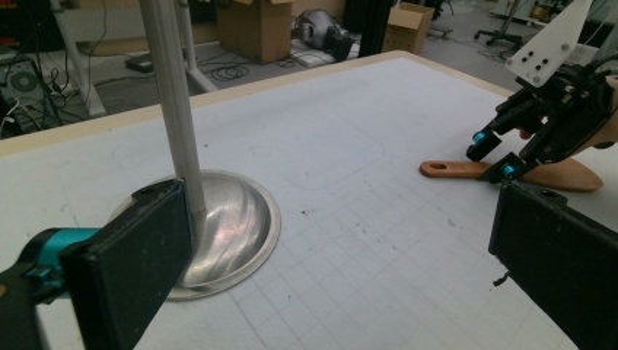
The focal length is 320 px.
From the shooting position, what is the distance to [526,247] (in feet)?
0.258

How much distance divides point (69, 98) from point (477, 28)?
4302mm

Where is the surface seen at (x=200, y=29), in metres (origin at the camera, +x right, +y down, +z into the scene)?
(-0.830, -1.105, 2.397)

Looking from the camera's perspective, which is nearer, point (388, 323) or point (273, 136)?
point (388, 323)

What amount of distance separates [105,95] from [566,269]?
210.0cm

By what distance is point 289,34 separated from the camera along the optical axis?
228.8 cm

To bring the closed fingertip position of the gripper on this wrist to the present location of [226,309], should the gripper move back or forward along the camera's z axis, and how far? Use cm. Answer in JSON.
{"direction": "forward", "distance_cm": 11.2}

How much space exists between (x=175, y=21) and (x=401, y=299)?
246mm

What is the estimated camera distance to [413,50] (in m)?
2.605

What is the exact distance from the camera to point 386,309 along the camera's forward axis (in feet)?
0.774

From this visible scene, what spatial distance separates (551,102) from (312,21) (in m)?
2.415

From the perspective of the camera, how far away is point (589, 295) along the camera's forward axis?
0.207 feet

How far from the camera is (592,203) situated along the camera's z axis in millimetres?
365

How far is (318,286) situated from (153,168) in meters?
0.218

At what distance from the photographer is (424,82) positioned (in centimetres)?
60.9

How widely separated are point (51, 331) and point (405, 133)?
1.378ft

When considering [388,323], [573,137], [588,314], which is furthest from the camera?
[573,137]

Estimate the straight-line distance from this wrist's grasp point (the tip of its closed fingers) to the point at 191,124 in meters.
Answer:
0.150

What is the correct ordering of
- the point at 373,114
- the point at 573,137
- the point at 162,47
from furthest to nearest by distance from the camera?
the point at 373,114 → the point at 573,137 → the point at 162,47

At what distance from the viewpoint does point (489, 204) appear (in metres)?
0.341

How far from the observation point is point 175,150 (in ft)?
0.749

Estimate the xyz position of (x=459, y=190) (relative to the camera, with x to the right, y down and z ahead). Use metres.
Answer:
(0.170, 0.017, 0.357)

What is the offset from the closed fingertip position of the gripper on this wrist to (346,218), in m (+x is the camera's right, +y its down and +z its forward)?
(0.026, 0.034, 0.194)

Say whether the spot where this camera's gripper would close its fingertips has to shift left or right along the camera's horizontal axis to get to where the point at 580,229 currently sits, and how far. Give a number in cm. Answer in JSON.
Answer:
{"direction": "right", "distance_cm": 4.6}

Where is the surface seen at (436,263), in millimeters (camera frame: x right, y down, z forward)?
(111, 77, 274)

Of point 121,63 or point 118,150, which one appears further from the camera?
point 121,63

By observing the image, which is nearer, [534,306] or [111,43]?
[534,306]
